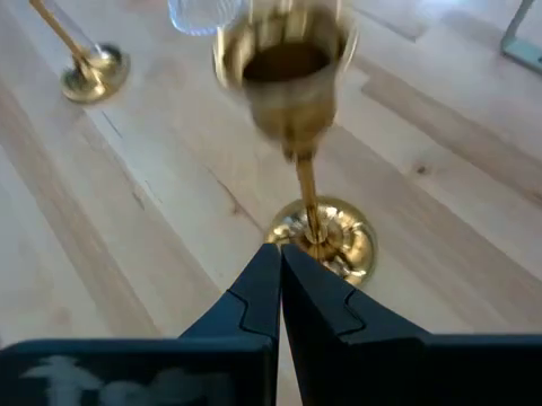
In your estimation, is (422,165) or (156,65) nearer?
(422,165)

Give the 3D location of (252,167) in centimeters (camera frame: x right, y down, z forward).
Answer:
(-1.3, -2.5, 25.8)

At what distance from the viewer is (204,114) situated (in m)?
0.284

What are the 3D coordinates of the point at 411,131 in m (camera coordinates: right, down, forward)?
(0.093, -0.047, 0.247)

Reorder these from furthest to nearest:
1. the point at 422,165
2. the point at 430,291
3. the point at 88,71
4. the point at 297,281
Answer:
the point at 88,71, the point at 422,165, the point at 430,291, the point at 297,281

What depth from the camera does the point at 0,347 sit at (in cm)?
23.7

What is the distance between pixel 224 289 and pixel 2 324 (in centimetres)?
16.1

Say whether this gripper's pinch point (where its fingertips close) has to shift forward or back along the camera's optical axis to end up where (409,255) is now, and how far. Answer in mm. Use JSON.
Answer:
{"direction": "forward", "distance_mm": 107}

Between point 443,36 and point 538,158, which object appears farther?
point 443,36

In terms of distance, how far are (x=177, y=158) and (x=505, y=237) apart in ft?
0.710

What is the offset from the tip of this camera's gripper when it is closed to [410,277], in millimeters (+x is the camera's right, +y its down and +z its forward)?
(74, 24, 102)

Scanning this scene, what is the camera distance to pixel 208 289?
229 mm

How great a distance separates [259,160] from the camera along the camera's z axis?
259mm

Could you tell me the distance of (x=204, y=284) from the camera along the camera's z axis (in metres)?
0.230

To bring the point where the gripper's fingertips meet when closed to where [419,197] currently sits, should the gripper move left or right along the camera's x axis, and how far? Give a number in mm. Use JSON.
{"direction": "right", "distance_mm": 86}

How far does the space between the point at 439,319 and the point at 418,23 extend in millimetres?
216

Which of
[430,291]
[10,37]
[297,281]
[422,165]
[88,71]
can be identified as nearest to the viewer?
[297,281]

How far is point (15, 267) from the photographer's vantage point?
0.260 metres

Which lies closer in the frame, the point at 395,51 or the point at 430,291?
the point at 430,291

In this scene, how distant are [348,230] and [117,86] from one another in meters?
0.233

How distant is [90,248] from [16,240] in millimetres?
68

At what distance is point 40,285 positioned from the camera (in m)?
0.251

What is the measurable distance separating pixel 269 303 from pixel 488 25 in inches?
11.57

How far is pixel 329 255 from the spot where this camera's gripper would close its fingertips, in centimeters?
11.7

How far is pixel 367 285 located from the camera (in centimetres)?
21.4

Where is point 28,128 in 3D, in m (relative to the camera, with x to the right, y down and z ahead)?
(-0.217, -0.067, 0.315)

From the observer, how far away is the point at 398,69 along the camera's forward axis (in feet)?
0.882
